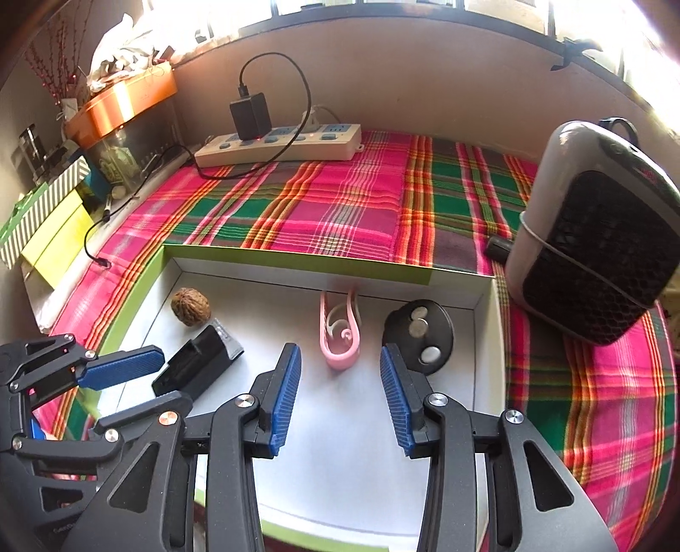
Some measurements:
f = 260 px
Question: How far off is point column 273, row 305 from whoever took this picture, in cm? A rough figure will do. Just the number.
Answer: 17

Question: how far behind point column 240, row 364, depth-wise, is point column 293, row 87, in cm? A rough figure will do. Just the number.
Answer: 18

Question: Tell me the distance from the camera to point column 534, row 402. Give it in cm. A rough figure will do. Just the number.
Answer: 11

Question: What's the distance from my viewpoint to point column 511, row 347, in cm? A rough figure will do. Just the number.
Answer: 14

Question: What is the depth value of point column 219, row 234, in cm? A rough figure will do. Just the number.
Answer: 23

